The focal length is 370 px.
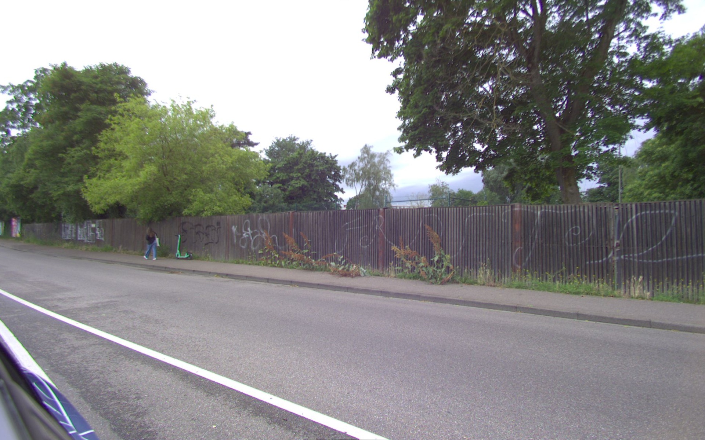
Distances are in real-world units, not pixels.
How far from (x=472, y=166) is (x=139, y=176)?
15478 mm

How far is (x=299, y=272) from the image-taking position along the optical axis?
40.4 ft

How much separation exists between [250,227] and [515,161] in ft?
43.6

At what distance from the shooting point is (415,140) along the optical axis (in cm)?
1682

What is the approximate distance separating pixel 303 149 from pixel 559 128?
5778 centimetres

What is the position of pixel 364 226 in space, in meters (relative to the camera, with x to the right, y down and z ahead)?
(0.57, 0.24, 11.98)

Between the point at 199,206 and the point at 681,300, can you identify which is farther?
the point at 199,206

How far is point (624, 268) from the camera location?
26.2ft

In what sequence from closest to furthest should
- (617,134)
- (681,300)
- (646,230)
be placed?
1. (681,300)
2. (646,230)
3. (617,134)

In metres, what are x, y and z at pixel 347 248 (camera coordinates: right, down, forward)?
(0.02, 0.99, 12.38)

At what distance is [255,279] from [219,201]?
7.87 m

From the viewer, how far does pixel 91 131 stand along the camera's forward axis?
21.9 meters

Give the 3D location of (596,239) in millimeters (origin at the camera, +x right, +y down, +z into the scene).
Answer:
(5596, 457, 8212)

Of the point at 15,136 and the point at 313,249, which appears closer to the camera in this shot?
the point at 313,249

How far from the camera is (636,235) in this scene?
7895 mm

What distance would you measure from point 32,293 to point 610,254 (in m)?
13.5

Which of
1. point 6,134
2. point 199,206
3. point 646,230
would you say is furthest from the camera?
point 6,134

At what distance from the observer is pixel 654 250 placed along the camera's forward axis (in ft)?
25.1

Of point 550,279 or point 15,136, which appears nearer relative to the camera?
point 550,279

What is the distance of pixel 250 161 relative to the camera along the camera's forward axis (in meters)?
21.0

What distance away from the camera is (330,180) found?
240 ft

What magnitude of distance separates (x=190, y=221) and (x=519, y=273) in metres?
15.0

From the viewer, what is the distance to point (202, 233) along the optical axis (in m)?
17.5
